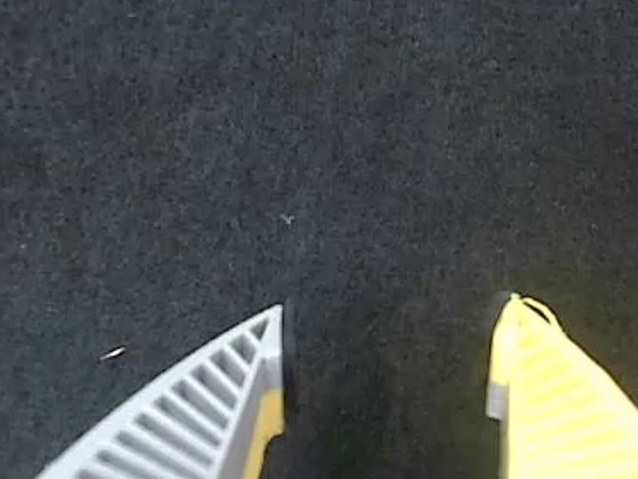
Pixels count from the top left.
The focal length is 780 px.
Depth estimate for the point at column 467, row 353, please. approx. 6.1 in
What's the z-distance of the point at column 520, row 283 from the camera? approx. 6.2 in
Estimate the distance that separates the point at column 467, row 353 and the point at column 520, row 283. approx. 0.7 in
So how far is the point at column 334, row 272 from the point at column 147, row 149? approx. 1.8 in
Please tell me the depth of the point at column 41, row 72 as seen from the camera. approx. 6.2 in
